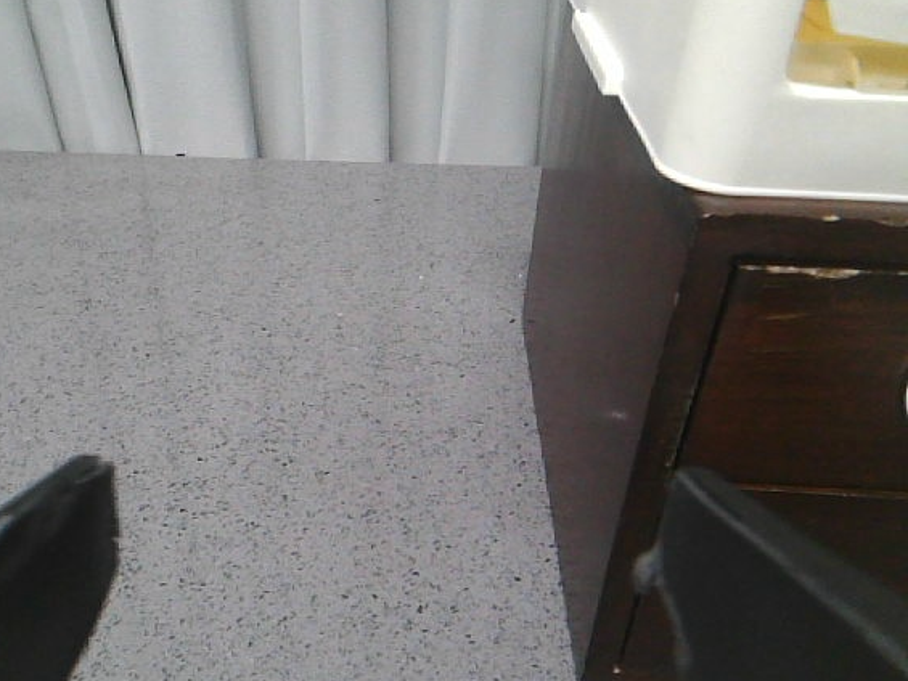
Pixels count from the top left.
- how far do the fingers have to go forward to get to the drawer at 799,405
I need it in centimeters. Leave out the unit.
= 10.5
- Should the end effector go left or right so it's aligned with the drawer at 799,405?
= right
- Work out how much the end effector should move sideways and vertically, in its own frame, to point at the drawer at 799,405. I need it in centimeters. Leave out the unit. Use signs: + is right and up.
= [11.8, -4.0]
